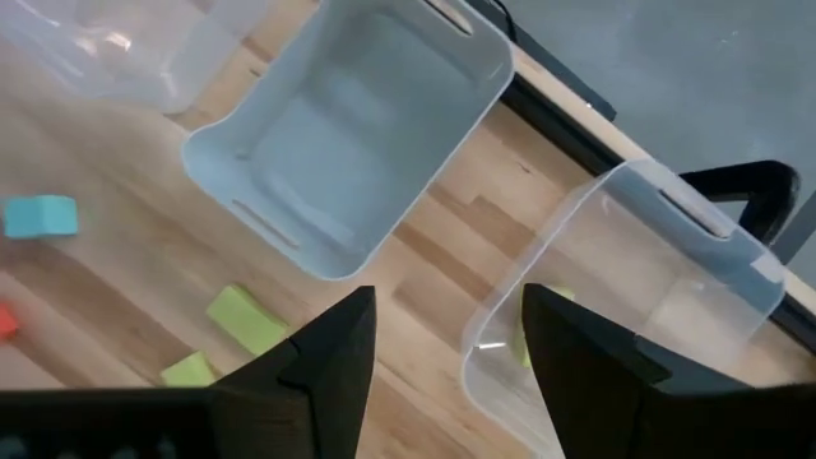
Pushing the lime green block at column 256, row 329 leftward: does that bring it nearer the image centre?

No.

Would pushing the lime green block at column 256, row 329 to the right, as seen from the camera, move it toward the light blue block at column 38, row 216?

No.

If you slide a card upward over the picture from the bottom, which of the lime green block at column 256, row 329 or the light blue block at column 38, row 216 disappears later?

The light blue block.

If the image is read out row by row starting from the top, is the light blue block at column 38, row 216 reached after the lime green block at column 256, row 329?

No.

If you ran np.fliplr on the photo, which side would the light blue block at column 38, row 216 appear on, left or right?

Right.

